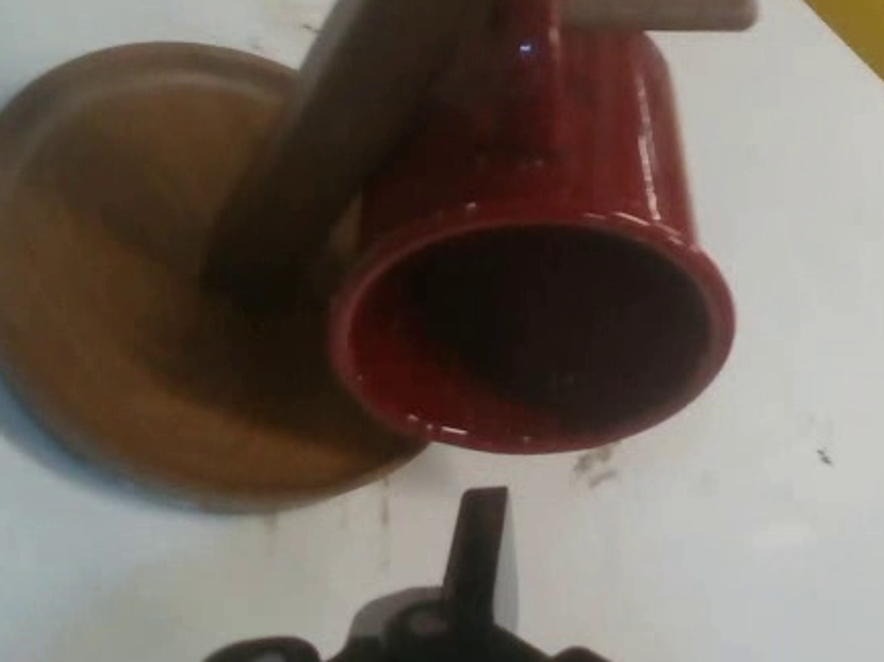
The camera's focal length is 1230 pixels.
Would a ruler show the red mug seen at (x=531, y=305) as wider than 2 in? yes
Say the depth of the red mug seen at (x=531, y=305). 36.5 cm from the camera.
